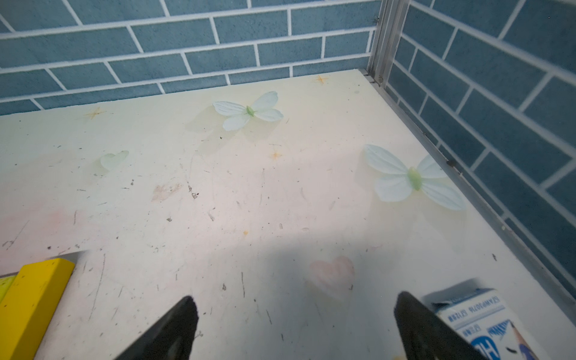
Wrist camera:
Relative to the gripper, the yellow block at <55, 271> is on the left.
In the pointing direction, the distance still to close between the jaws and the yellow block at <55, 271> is 2 inches.
